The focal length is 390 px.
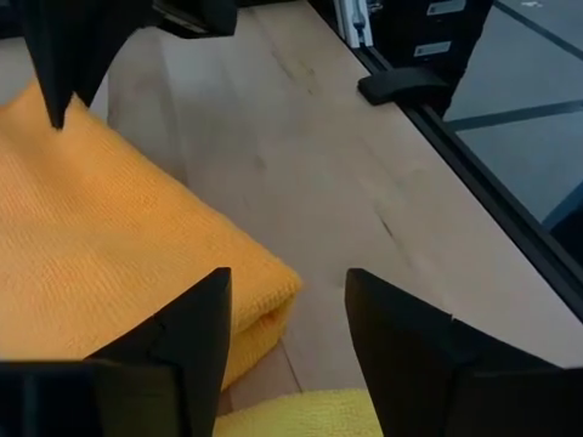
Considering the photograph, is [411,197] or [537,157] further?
[537,157]

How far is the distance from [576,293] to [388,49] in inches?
13.97

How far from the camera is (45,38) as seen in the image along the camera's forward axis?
0.181 metres

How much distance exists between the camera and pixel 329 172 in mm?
230

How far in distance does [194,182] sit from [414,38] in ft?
1.164

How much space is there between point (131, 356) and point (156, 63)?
0.989 ft

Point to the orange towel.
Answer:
(88, 243)

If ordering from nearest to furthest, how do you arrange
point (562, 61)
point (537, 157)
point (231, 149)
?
point (231, 149), point (537, 157), point (562, 61)

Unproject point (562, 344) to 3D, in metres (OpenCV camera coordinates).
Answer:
(0.110, 0.051, 0.167)

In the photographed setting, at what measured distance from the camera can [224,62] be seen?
12.30 inches

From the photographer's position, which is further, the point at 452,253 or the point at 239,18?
the point at 239,18

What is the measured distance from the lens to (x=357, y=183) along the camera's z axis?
0.225m

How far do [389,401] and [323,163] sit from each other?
0.555ft

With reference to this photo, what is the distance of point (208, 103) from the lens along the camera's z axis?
273mm

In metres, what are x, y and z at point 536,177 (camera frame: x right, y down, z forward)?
(0.863, -0.144, 1.455)

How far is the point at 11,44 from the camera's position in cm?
32.5

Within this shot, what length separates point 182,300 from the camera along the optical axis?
81 millimetres

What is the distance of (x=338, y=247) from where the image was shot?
0.195m
